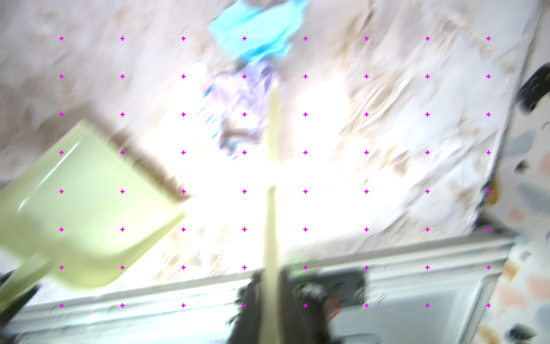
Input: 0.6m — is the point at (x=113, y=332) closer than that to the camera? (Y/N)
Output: Y.
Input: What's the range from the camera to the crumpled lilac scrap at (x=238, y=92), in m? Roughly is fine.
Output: Maybe 0.19m.
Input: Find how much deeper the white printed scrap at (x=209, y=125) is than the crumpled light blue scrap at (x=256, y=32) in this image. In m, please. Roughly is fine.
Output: I'd say 0.03m.
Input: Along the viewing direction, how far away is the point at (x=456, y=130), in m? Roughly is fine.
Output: Estimated at 0.22m.
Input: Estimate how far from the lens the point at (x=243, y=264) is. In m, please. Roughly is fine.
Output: About 0.28m.
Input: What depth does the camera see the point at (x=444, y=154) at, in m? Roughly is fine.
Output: Maybe 0.23m.
